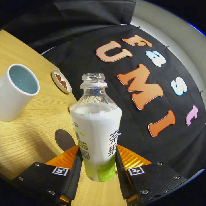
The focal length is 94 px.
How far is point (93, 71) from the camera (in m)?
0.746
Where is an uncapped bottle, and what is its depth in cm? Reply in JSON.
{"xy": [96, 128], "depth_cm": 8.5}
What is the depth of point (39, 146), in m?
0.187
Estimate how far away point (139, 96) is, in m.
0.686
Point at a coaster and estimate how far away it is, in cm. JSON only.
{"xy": [63, 140], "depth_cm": 28.1}
